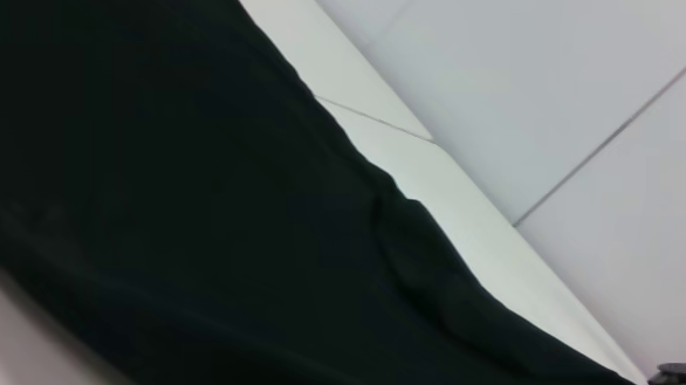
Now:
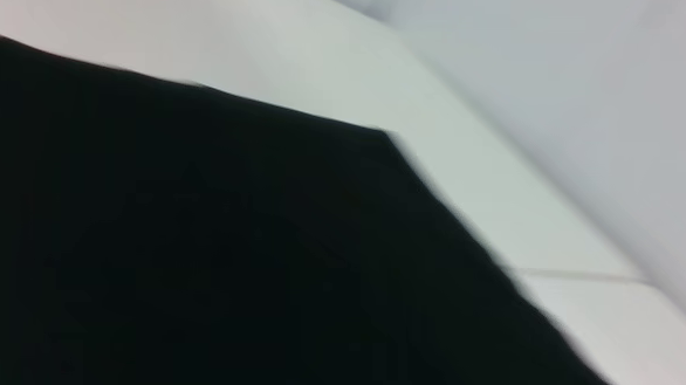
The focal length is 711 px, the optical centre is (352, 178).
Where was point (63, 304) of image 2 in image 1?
out of view
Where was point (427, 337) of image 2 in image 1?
[232, 101]
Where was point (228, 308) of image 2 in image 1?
[49, 20]
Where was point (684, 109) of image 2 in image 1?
[487, 5]
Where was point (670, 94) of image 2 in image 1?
out of view
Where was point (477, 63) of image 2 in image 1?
out of view
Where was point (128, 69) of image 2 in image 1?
out of view
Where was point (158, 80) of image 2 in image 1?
out of view
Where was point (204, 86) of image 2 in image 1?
out of view
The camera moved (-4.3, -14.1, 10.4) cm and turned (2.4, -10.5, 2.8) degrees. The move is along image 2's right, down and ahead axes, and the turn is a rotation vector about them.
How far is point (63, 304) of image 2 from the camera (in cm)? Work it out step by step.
Same point in image 1: out of view, so can't triangulate
Estimated depth ≈ 31.7 cm
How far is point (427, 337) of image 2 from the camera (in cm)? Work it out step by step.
Same point in image 1: (232, 101)
Lens distortion: small
Corrected for the turn = (232, 101) rotated by (-2.4, 10.5, -2.8) degrees = (361, 135)
Parallax in y = 135 - 337 = -202 px
Pixels from centre = 135 - 178 = -43 px
Depth = (focal length * move down - pixels from centre * move ahead) / parallax = (711 * (-14.1) - (-43) * 10.4) / (-202) = (-10025.1 - (-447.2)) / (-202) = -9577.9 / (-202) = 47.4 cm
